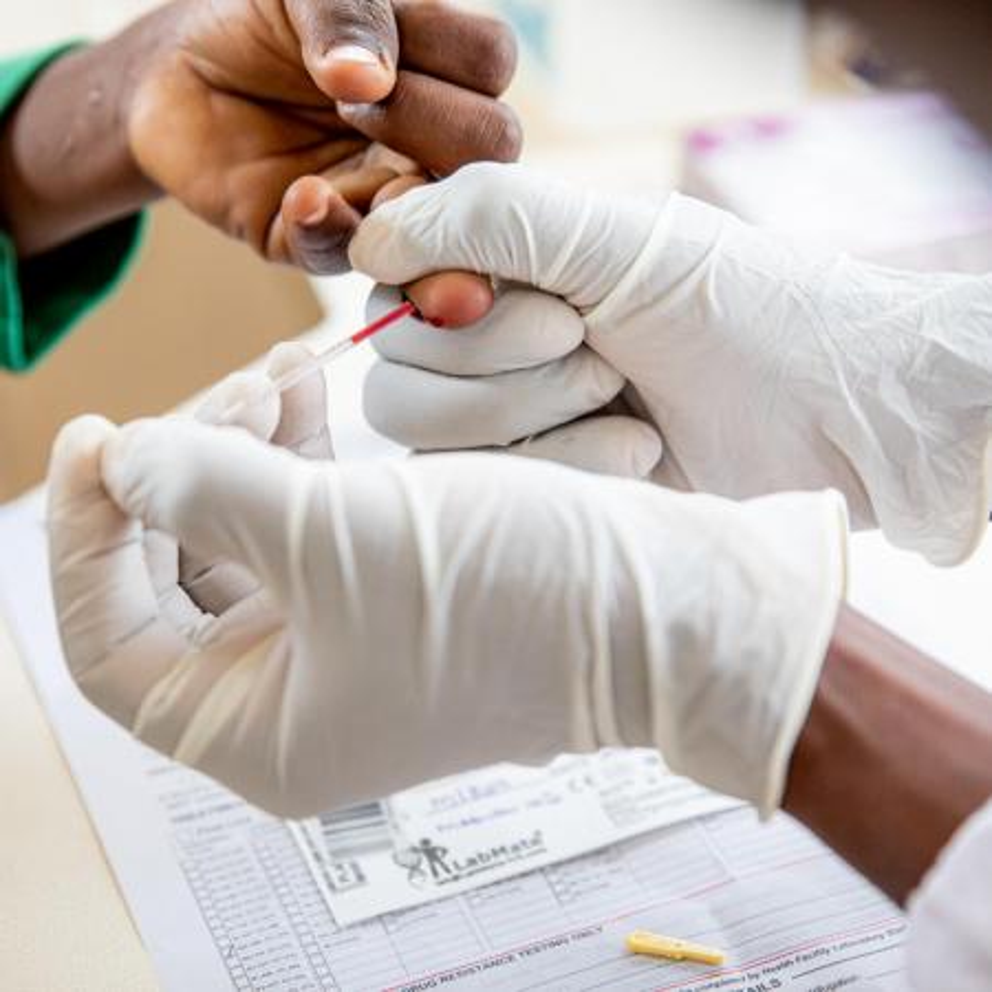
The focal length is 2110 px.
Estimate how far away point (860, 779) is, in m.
0.472
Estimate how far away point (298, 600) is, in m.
0.457
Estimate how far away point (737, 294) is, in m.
0.554
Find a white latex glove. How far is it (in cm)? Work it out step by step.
Pixel: (439, 611)
Opposite edges: (56, 585), (823, 644)
Size in the image = √((823 − 56)² + (644 − 585)²) = 769 px
Real size ≈ 17.0 cm
Depth = focal length × real size ÷ size in the image = 2110 × 17.0 ÷ 769 = 46.6 cm
